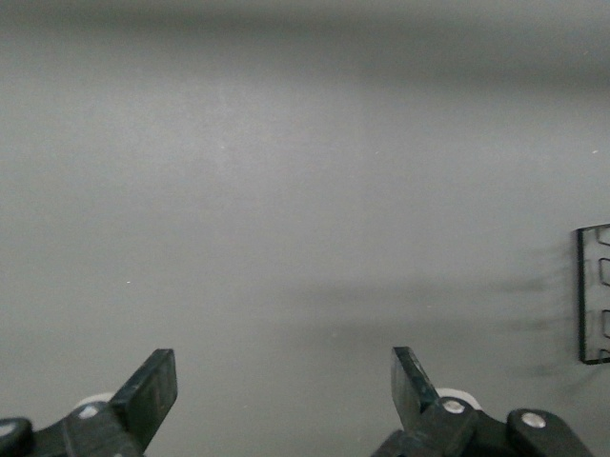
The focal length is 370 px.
Operator: Which is the far one, pixel x=413, y=413 or pixel x=38, y=101?
Robot: Pixel x=38, y=101.
Operator: Estimate the distance between the camera and pixel x=589, y=101. (in centimeters)
Robot: 57.0 cm.
Operator: is the camera less than 30 cm away from pixel x=302, y=154
(yes/no)
Robot: No.
